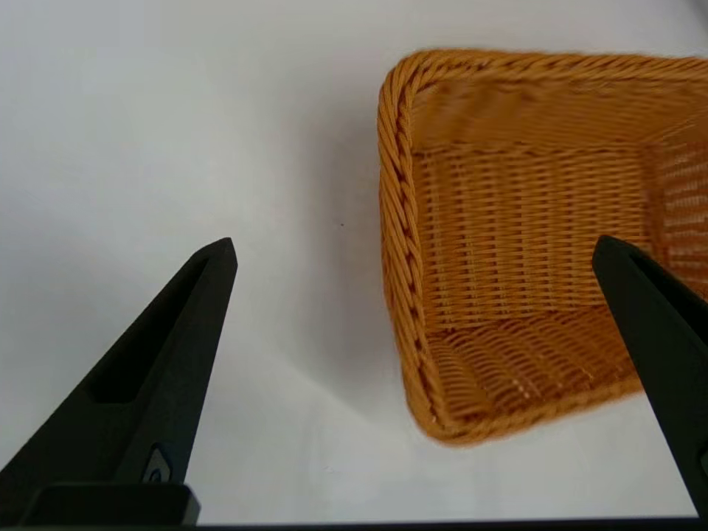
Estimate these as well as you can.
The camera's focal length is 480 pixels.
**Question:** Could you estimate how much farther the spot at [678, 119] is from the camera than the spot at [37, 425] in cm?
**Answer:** roughly 7.5cm

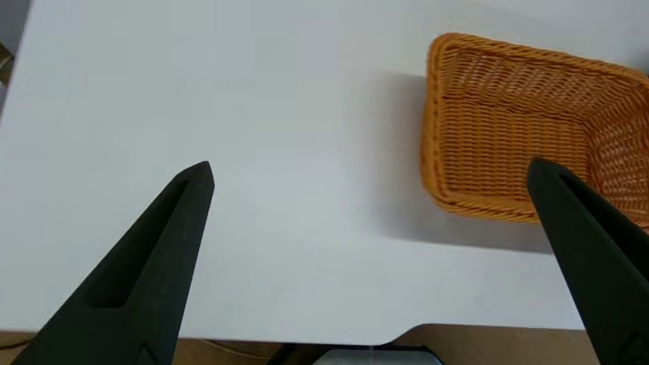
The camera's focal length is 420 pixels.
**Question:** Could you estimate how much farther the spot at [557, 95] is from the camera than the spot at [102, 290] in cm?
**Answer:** roughly 41.3cm

